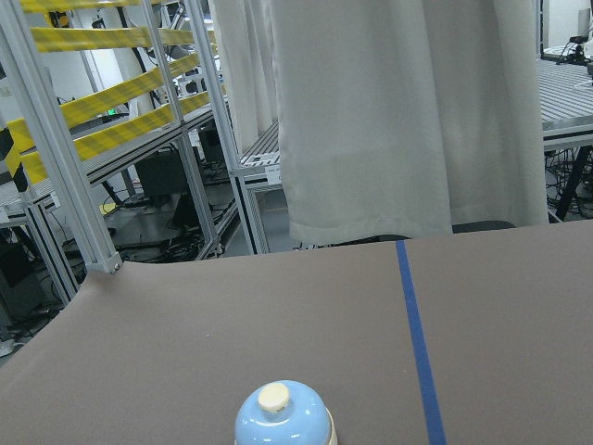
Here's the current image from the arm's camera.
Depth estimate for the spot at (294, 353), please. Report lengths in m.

It's roughly 0.377 m from the lens.

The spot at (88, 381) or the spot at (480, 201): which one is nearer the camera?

Should be the spot at (88, 381).

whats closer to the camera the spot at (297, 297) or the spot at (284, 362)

It's the spot at (284, 362).

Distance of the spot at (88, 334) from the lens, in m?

Roughly 0.469 m from the viewpoint.

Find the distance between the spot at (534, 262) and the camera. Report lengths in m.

Close to 0.436 m.

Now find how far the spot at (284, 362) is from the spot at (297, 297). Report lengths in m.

Around 0.100 m.

